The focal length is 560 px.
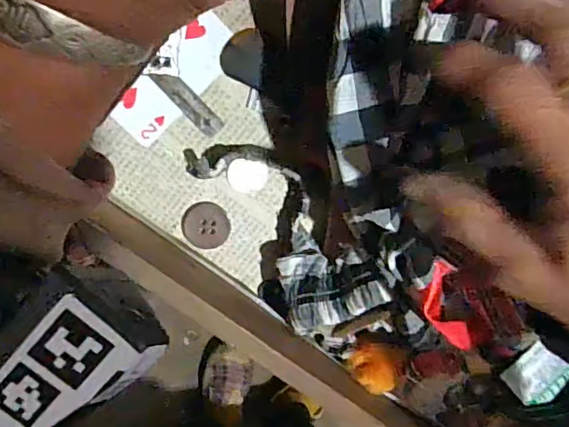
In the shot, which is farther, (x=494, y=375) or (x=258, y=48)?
(x=494, y=375)

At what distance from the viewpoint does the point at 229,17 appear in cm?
33.2

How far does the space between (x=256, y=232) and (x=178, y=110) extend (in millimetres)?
91

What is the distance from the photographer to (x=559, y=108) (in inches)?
7.57

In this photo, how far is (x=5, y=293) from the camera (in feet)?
0.73

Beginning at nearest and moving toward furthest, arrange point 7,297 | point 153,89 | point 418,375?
point 7,297 < point 153,89 < point 418,375

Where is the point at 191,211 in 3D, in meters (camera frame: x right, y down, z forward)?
(-0.059, -0.001, 0.353)

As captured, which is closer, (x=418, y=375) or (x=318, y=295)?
(x=318, y=295)

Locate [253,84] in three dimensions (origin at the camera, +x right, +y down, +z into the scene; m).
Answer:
(-0.019, -0.079, 0.342)

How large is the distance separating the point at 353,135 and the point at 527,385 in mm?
263

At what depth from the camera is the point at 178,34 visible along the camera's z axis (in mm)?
328

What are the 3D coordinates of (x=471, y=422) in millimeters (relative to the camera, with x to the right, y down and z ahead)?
(139, 155, 413)

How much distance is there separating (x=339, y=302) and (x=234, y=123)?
127 millimetres

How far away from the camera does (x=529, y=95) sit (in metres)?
0.19

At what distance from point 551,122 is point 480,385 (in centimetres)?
28.0

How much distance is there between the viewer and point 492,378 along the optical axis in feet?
1.36

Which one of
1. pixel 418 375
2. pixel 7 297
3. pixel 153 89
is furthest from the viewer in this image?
pixel 418 375

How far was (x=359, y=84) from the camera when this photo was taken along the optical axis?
0.877 feet

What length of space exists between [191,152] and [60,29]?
0.21 m

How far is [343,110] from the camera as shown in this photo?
269 millimetres

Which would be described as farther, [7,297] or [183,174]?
[183,174]

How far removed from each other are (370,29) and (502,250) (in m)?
0.12

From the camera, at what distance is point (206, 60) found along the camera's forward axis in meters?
0.34
